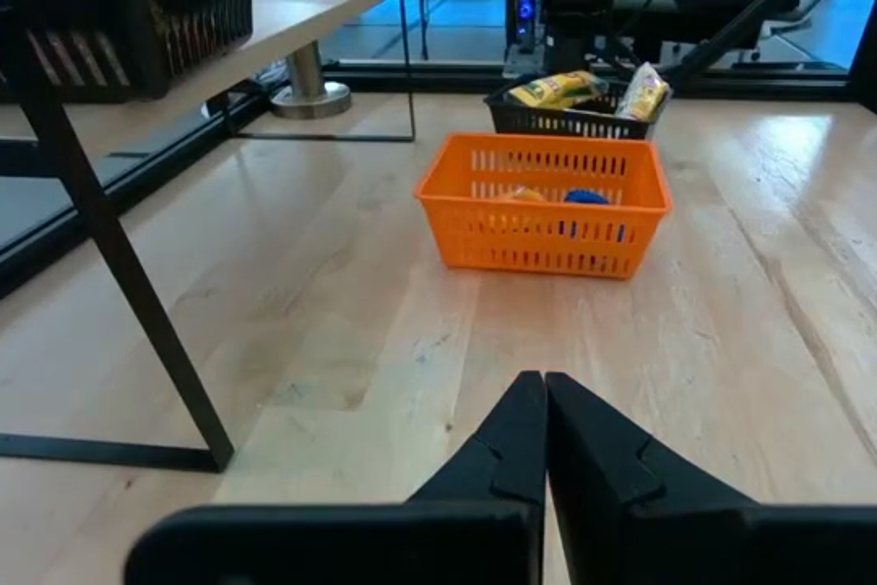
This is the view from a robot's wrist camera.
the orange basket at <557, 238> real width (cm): 14.9
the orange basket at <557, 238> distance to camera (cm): 33.1
